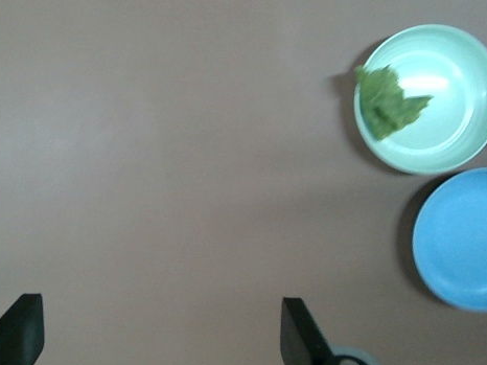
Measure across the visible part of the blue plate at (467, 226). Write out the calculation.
True size ≈ 18.9 cm
Opposite edges: (466, 172), (466, 309)
Size in the image = 309 - 172 = 137 px
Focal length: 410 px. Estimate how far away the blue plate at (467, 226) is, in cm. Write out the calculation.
Distance = focal length * true size / size in the image = 410 * 18.9 / 137 = 56.6 cm
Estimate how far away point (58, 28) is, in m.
0.567
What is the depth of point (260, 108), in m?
0.571
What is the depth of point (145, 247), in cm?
58.0
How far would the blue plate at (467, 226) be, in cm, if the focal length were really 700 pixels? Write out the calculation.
Distance = focal length * true size / size in the image = 700 * 18.9 / 137 = 96.6 cm
